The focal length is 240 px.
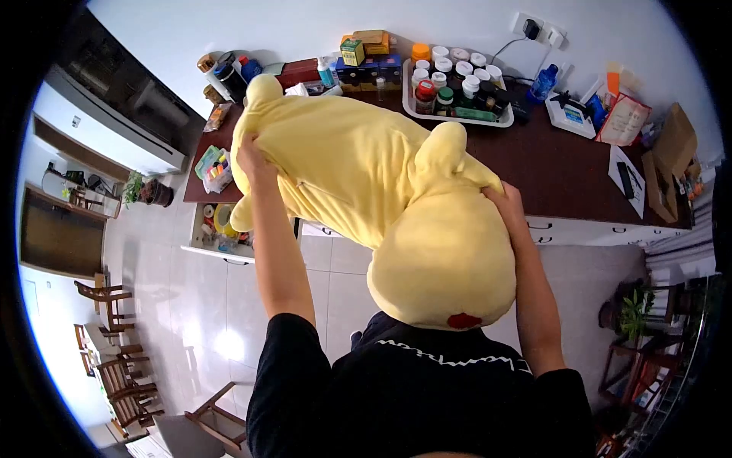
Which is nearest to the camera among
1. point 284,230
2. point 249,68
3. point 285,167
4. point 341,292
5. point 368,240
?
point 284,230

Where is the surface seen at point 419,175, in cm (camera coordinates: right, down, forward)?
(7.5, -7.2, 37.7)

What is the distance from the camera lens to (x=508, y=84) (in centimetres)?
59.2

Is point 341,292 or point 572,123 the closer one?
point 572,123

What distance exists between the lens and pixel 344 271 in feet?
4.472

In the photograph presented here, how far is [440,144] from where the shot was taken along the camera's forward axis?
13.48 inches

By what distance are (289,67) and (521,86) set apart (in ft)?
2.655

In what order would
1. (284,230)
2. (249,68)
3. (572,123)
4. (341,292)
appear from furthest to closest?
(341,292)
(249,68)
(572,123)
(284,230)

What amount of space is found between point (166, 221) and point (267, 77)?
183.6 centimetres

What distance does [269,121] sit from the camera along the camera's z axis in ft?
1.190

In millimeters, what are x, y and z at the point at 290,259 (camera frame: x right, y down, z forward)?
(-127, 60, 337)

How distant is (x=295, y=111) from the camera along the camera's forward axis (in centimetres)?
38.5

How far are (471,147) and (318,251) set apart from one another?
40.65 inches

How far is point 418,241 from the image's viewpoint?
343 mm

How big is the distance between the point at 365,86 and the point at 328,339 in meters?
1.338

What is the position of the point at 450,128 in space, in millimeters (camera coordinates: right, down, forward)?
(120, -143, 339)

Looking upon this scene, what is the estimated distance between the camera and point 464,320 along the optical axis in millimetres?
324

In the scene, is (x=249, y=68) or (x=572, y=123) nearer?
(x=572, y=123)

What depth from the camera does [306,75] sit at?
26.49 inches

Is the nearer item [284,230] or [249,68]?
[284,230]

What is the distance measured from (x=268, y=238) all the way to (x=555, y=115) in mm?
877

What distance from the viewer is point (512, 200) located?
0.352m

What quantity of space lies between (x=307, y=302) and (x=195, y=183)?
65.8 centimetres
